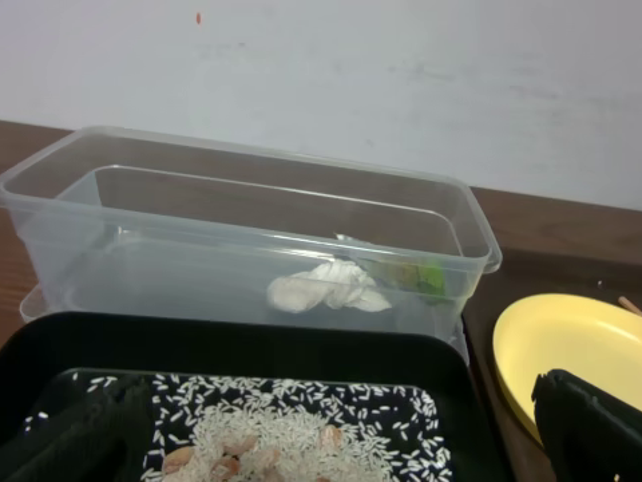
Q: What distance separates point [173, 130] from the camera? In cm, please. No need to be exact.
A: 59 cm
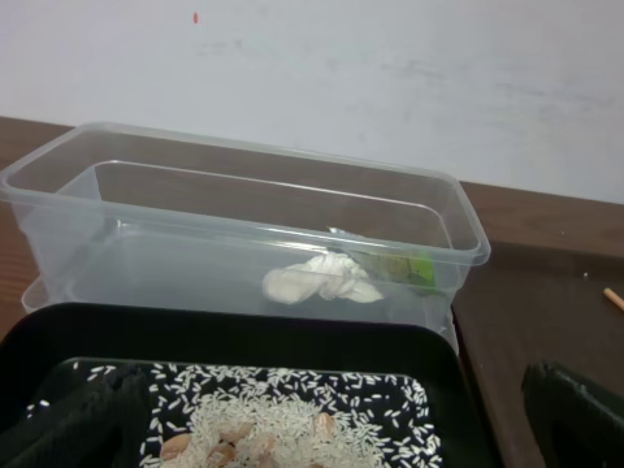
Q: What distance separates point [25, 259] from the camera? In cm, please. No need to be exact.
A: 36 cm
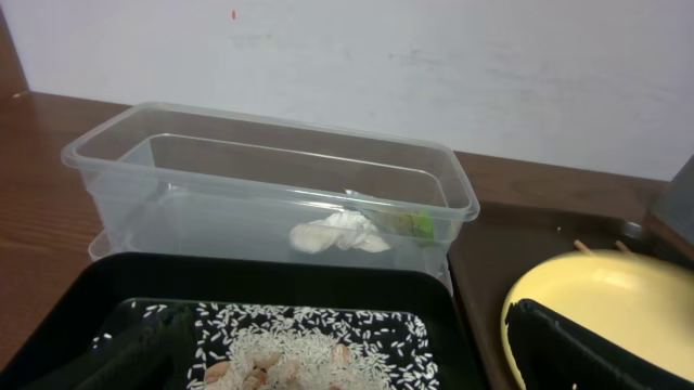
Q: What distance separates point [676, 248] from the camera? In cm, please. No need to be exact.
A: 42 cm
